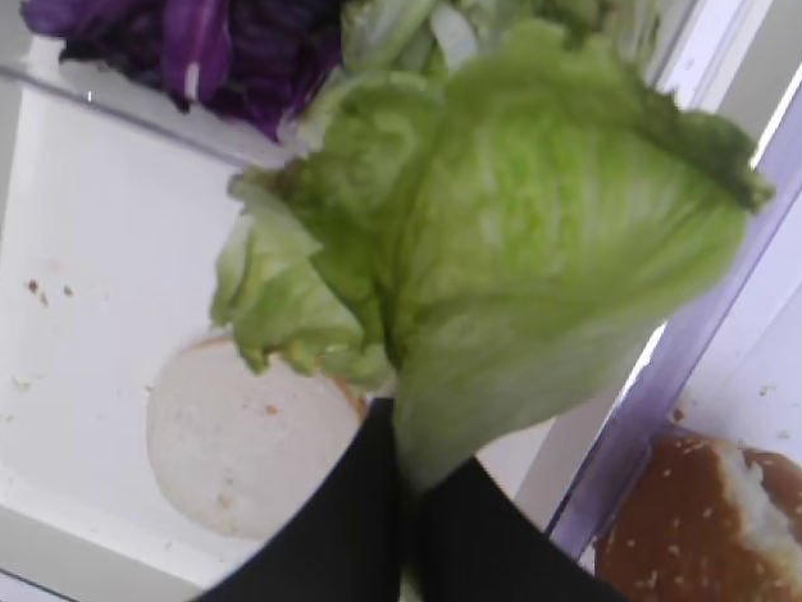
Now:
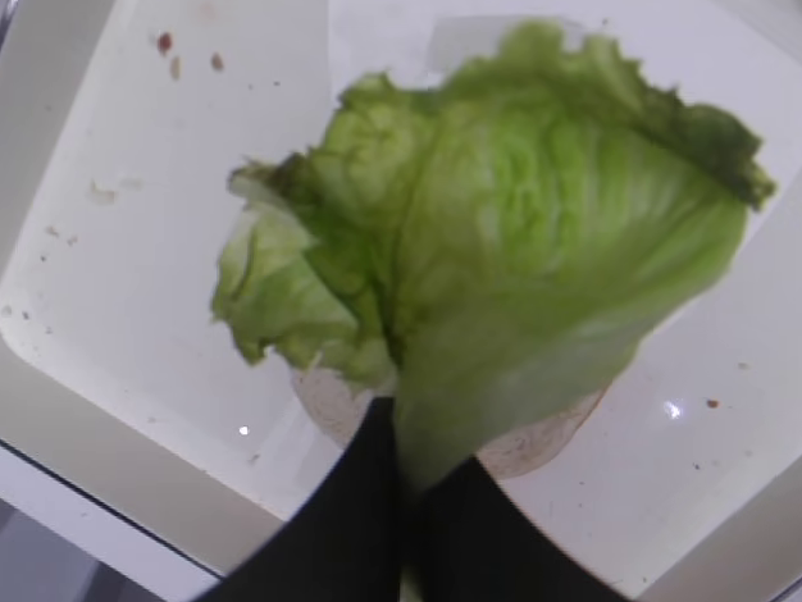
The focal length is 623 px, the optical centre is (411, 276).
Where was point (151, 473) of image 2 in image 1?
[97, 574]
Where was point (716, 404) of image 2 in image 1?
hidden
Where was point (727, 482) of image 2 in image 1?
hidden
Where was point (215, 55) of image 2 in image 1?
[67, 289]
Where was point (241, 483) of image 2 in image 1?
[164, 570]
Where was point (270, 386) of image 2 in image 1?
[162, 496]
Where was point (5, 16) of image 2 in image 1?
out of view
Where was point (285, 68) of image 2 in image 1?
[110, 288]
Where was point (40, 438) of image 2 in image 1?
[15, 563]
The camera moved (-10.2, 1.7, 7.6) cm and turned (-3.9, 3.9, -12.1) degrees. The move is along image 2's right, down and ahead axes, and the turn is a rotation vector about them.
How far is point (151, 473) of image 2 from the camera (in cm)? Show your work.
In image 1: (97, 574)
Lens distortion: small
With the camera's turn undone = (97, 574) rotated by (3.9, -3.9, 12.1) degrees = (-1, 458)
Disparity in x = -1 - 151 = -152 px
Pixels from centre = -1 - 411 = -412 px
Depth = (focal length * move right - pixels from centre * move ahead) / disparity = (623 * (-10.2) - (-412) * 7.6) / (-152) = (-6354.6 - (-3131.2)) / (-152) = -3223.4 / (-152) = 21.2 cm
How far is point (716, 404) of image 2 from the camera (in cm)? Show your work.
In image 1: hidden, so can't triangulate
Estimated depth ~ 18.2 cm
